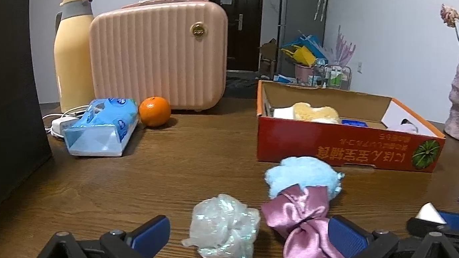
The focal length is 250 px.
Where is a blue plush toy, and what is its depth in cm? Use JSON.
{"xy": [303, 170], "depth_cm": 28.5}
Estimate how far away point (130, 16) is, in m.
0.401
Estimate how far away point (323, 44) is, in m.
2.726
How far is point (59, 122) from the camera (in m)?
0.376
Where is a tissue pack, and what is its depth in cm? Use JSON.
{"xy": [104, 131], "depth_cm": 32.9}
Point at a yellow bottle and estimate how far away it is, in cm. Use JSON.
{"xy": [72, 22], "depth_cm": 41.6}
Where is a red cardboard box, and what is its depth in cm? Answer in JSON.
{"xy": [338, 145], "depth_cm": 34.3}
